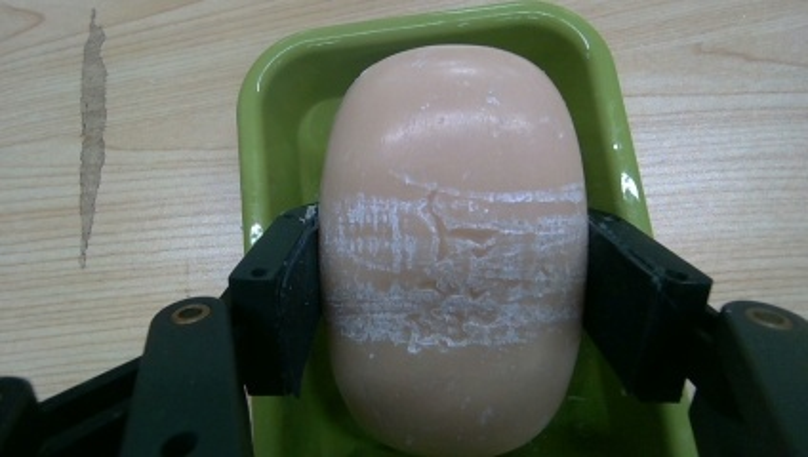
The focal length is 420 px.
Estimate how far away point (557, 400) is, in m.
0.081
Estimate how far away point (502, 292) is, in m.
0.072
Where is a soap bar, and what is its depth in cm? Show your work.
Pixel: (452, 195)
Edges: (321, 251), (584, 251)
Size in the image = 584 − 321 = 263 px
Actual size ≈ 5.0 cm
Distance from the camera = focal length × actual size / size in the image = 420 × 5.0 / 263 = 8.0 cm
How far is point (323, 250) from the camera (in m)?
0.082
